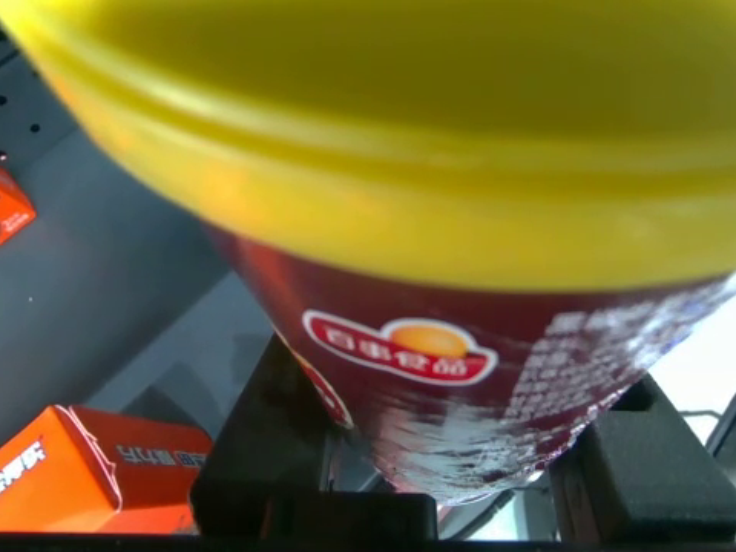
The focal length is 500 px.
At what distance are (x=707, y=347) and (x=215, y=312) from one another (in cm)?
34.7

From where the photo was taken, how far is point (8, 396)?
26.9cm

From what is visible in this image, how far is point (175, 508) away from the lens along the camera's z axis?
6.38 inches

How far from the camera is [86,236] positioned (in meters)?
0.298

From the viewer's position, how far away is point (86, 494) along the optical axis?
5.55 inches

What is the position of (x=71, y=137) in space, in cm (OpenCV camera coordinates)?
(-18.6, -8.7, 32.4)

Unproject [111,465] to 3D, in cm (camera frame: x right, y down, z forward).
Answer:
(-7.5, 5.6, 14.9)

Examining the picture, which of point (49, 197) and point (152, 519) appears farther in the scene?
point (49, 197)

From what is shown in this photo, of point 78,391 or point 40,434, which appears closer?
point 40,434

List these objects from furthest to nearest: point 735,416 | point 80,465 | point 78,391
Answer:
point 735,416 > point 78,391 > point 80,465

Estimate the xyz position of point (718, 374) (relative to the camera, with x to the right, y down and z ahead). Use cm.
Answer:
(25.4, 7.2, 34.6)

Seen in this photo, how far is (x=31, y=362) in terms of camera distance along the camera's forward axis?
274 mm

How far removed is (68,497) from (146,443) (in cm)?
3.6

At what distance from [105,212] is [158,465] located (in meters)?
0.187

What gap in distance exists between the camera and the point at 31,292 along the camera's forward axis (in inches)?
11.36

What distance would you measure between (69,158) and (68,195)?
2.6 centimetres

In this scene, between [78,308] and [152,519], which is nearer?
[152,519]

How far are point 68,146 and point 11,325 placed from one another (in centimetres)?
11.6

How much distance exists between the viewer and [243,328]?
0.269 m

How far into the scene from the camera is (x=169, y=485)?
167 mm

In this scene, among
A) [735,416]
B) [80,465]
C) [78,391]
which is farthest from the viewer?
[735,416]

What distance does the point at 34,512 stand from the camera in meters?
0.141
